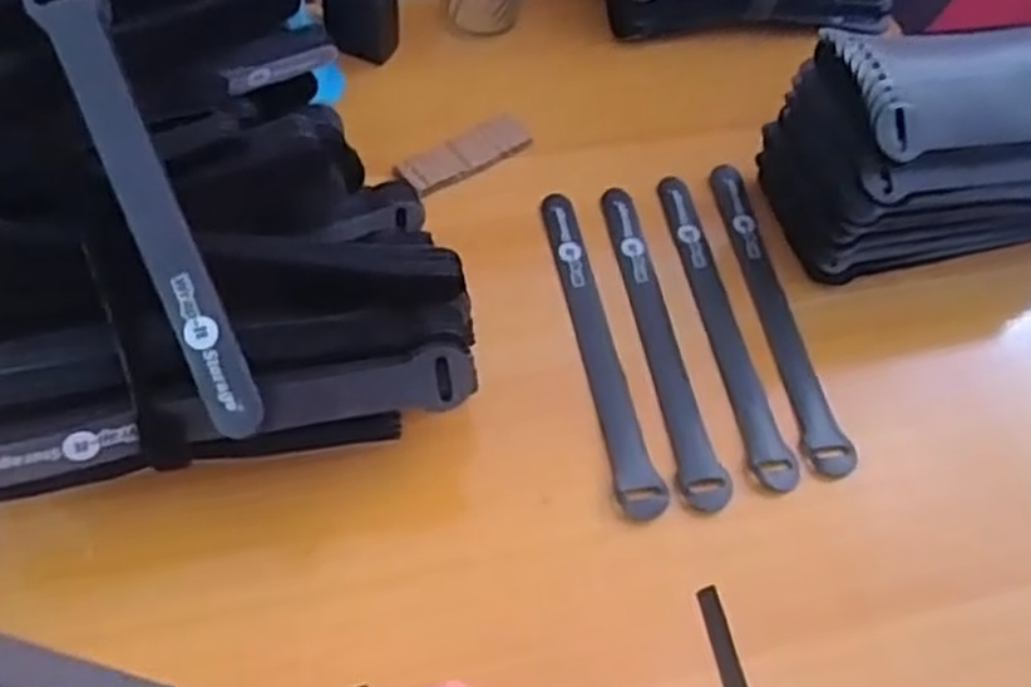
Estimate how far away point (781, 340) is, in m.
0.497
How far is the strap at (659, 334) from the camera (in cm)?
48.3
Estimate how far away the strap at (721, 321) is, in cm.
49.1
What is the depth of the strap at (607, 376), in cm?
47.8
